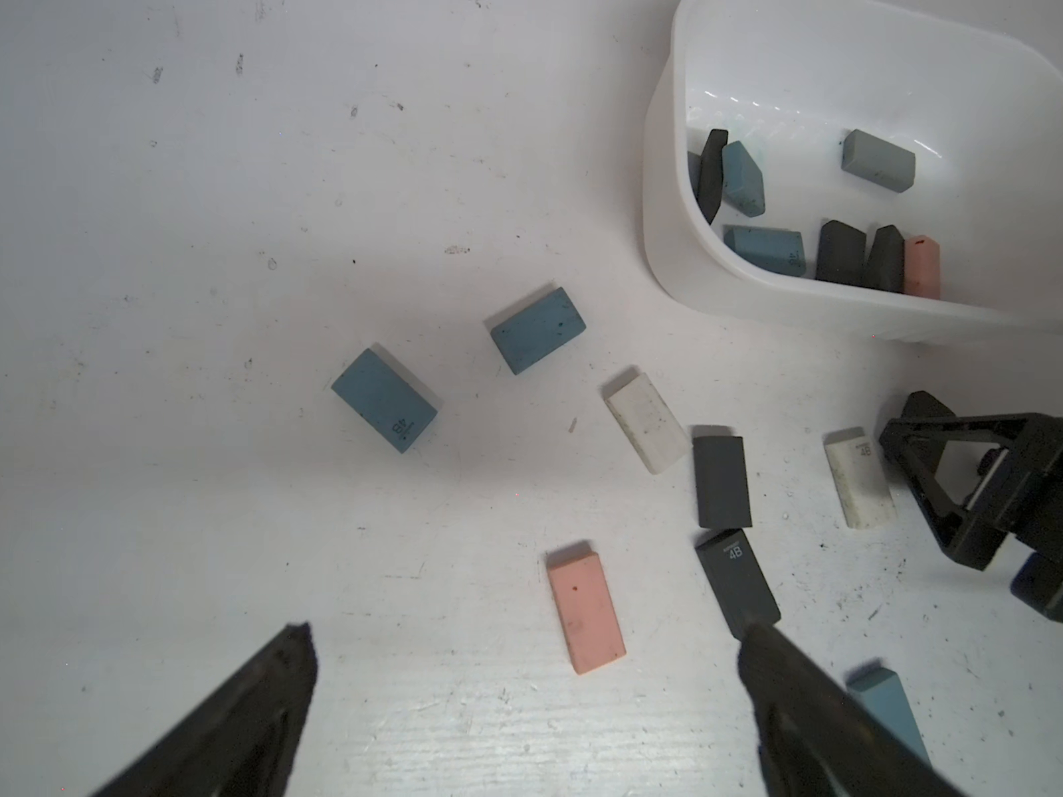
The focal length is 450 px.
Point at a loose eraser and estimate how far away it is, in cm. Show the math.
Pixel: (584, 615)
Edges: (561, 620), (612, 605)
Apparent size = √((612 - 561)² + (620 - 605)²) = 53 px
True size ≈ 2.5 cm
Depth = focal length × true size / apparent size = 450 × 2.5 / 53 = 21.2 cm
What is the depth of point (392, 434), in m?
0.208
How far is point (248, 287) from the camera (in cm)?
21.9
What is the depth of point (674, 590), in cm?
22.4
